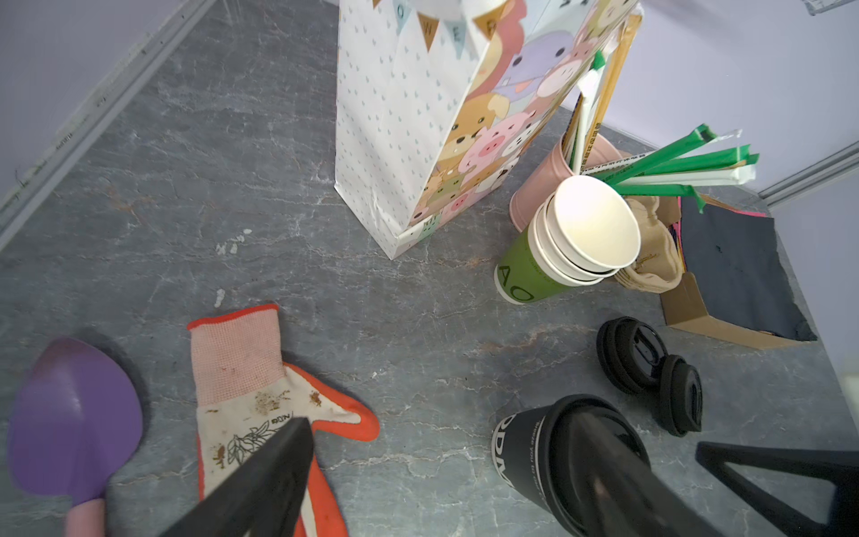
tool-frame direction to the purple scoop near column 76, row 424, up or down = down
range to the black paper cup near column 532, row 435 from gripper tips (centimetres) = 16.5
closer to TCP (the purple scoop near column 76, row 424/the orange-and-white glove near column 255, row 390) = orange-and-white glove
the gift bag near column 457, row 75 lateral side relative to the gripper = right
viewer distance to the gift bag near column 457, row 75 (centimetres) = 15.8
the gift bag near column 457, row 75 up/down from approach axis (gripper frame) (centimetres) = up: 9.9
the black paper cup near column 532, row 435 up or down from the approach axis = down
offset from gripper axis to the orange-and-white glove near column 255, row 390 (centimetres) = left: 14.7 and down: 11.1
